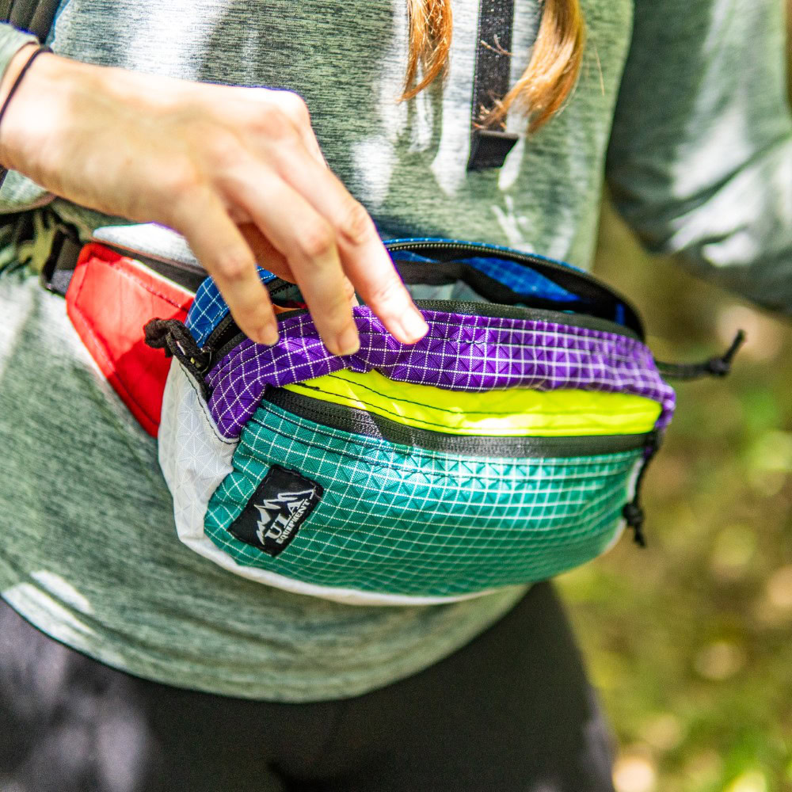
distance camera to the spot at 401,209:
20 inches
the black zipper tape @ 443,439 z distance from camera:
18 inches
depth to the waist pack:
18 inches
the spot at 312,637 range from camera:
20 inches
the spot at 36,392 camera depth:
20 inches
